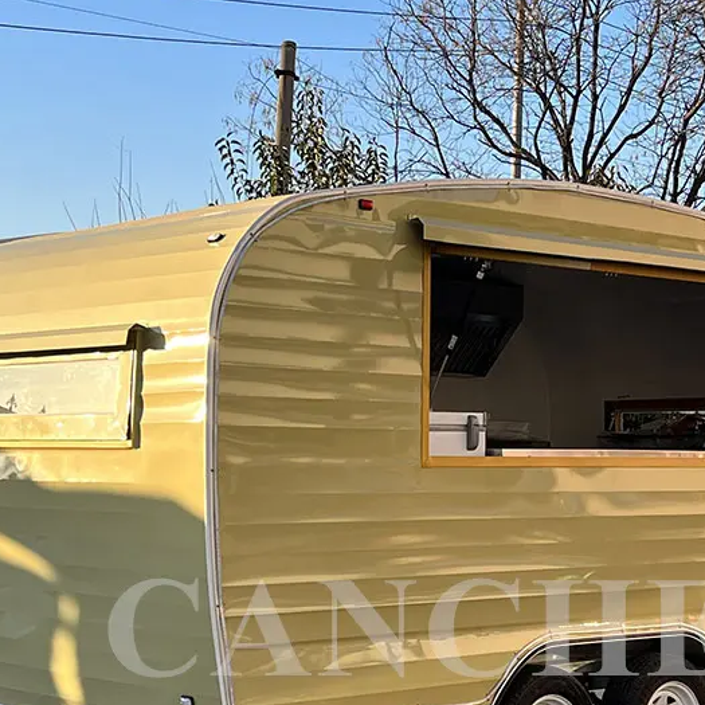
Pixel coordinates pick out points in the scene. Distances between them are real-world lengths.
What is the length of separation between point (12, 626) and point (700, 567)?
3.62m

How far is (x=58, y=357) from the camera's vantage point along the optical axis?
267 inches

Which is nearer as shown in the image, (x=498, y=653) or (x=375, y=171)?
(x=498, y=653)

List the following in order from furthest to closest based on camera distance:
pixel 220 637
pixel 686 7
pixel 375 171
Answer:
pixel 686 7 → pixel 375 171 → pixel 220 637

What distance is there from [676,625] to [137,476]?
3.16 m

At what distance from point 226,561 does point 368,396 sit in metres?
1.06

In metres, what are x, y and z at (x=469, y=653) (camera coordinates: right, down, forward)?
(0.55, 1.42, 6.99)

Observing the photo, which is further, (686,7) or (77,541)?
(686,7)

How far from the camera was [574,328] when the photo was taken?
1044 centimetres

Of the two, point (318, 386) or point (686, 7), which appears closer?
point (318, 386)

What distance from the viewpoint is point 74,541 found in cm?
672

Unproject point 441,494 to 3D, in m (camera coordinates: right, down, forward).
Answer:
(0.41, 0.67, 6.95)

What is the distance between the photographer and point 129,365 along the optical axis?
6.48 meters

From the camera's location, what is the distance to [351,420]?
6654 mm

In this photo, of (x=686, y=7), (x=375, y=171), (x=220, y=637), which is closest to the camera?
(x=220, y=637)

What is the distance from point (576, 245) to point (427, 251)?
3.22 ft

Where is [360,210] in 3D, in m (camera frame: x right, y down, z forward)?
(0.04, -0.65, 6.80)

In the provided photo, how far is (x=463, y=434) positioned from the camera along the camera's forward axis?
23.7ft

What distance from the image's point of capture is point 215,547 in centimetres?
612

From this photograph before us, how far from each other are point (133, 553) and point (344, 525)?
36.4 inches

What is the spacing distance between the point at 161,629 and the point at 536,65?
1388cm

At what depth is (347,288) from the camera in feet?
21.9

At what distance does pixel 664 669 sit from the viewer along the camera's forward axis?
7946mm
